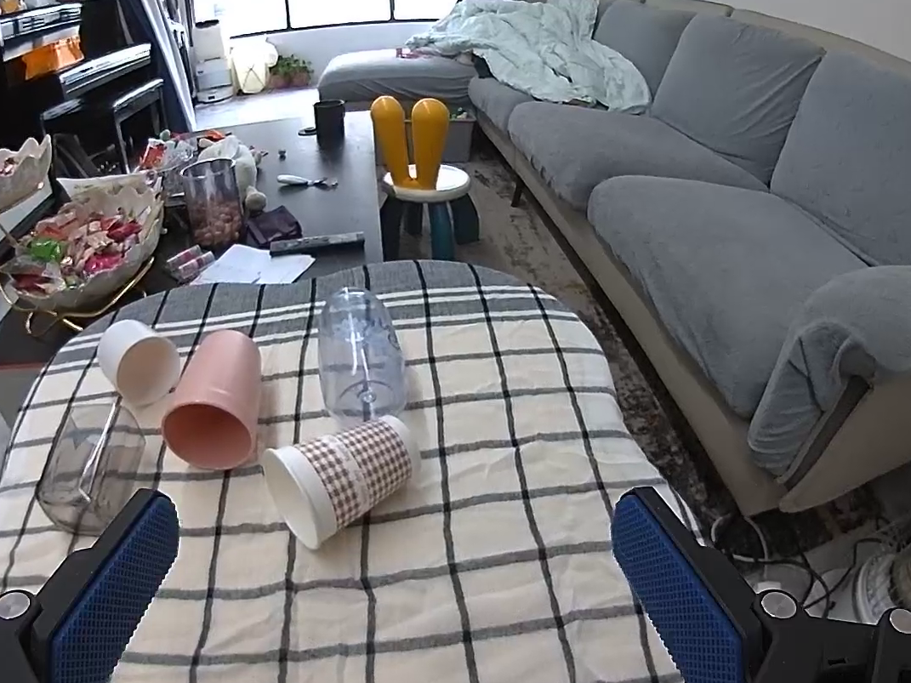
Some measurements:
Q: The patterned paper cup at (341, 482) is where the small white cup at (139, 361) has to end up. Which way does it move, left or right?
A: right
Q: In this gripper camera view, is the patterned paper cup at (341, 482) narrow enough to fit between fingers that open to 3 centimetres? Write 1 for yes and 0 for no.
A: 0
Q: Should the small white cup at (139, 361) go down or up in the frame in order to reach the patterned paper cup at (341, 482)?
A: down
